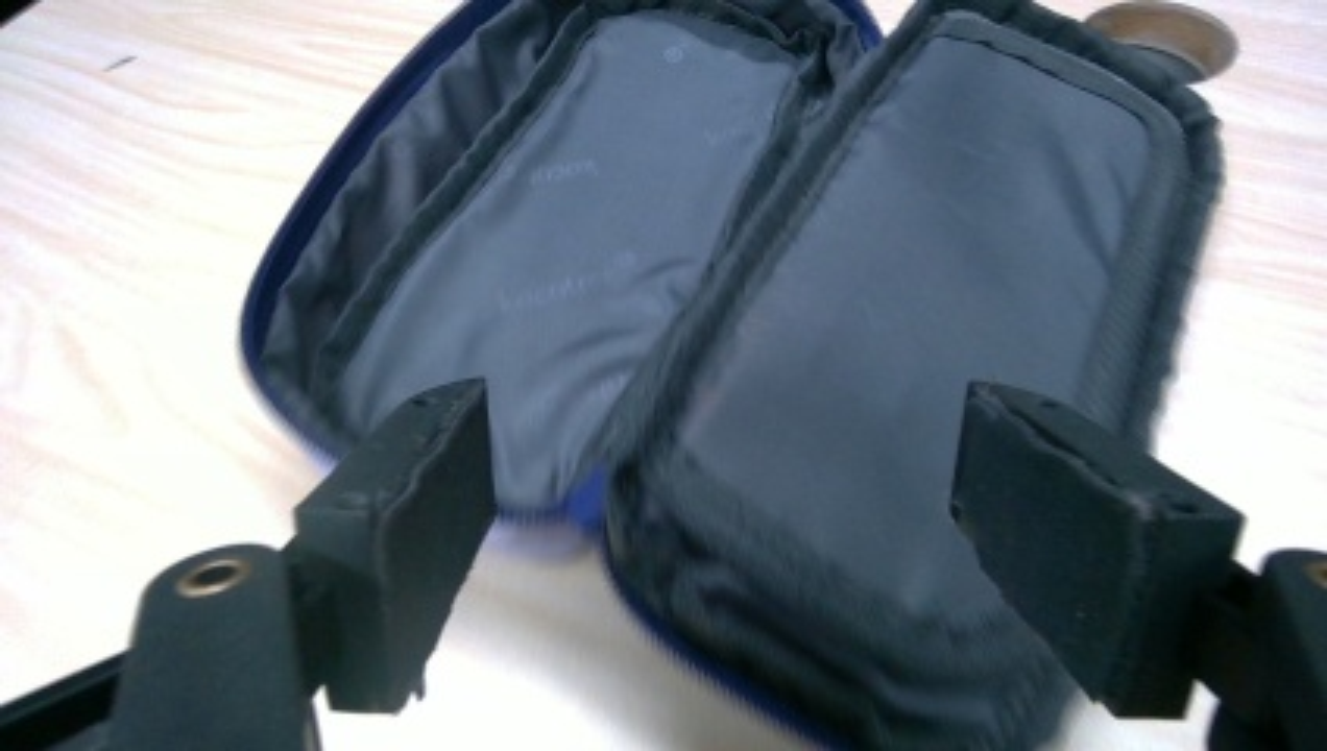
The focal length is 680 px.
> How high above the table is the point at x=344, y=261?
25 mm
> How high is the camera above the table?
170 mm
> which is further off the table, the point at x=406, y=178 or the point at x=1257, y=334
the point at x=406, y=178
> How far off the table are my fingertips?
70 mm
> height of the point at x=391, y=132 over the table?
37 mm
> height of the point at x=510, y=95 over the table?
22 mm
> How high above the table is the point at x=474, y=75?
31 mm
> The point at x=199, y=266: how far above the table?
0 mm
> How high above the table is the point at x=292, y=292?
35 mm
